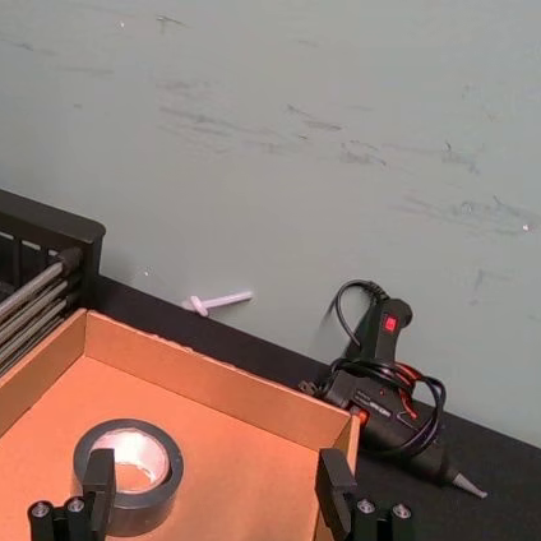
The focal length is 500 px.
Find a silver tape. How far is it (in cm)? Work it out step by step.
Pixel: (143, 447)
Edges: (103, 423), (161, 522)
Apparent size = √((161 − 103)² + (522 − 423)²) = 115 px
Real size ≈ 6.2 cm
Distance from the camera = focal length × real size ÷ apparent size = 500 × 6.2 ÷ 115 = 27.0 cm
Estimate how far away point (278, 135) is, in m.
0.360
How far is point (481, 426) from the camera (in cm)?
38.7
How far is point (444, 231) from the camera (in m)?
0.346
